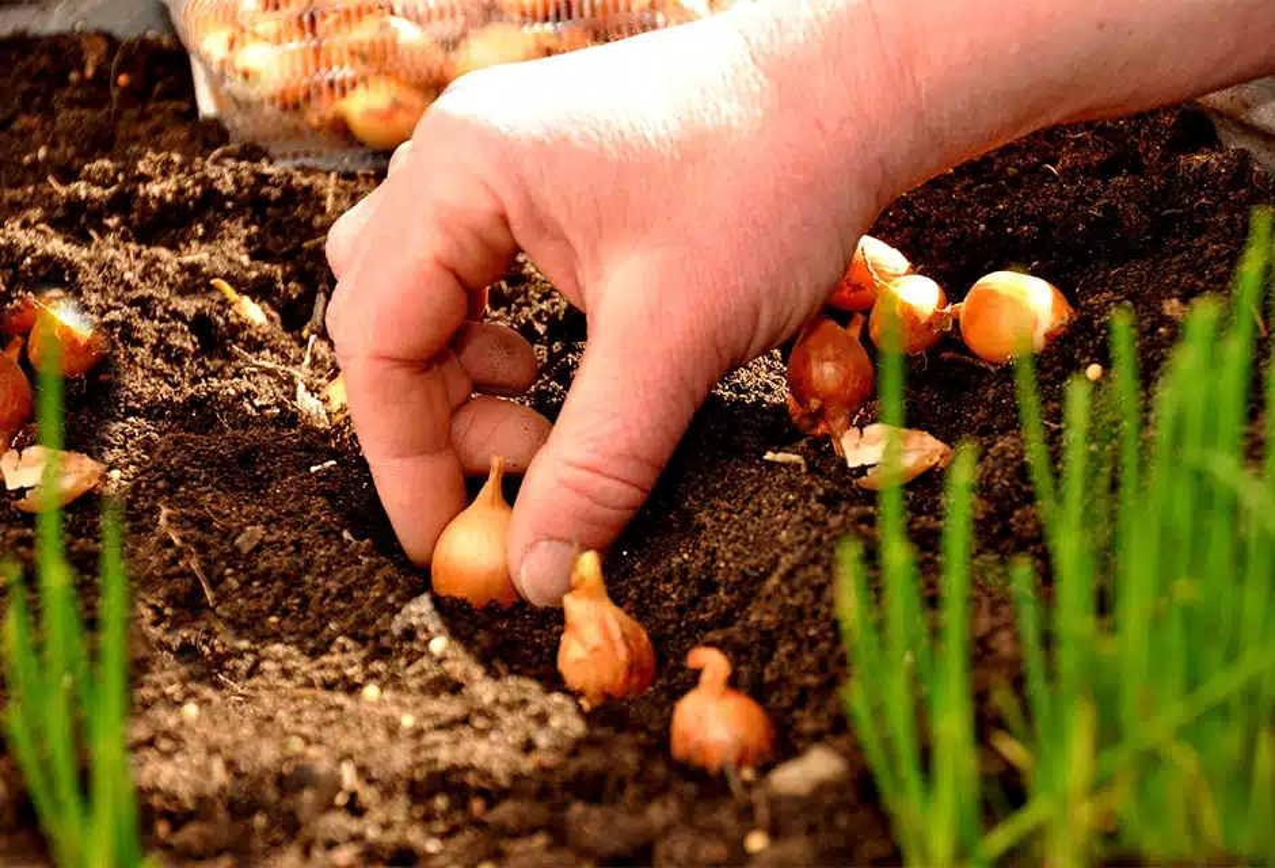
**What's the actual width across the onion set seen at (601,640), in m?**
0.020

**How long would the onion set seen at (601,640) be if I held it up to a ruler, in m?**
0.033

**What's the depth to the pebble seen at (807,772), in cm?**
39.9

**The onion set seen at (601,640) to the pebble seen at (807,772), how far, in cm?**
7.6

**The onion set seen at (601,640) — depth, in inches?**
18.1

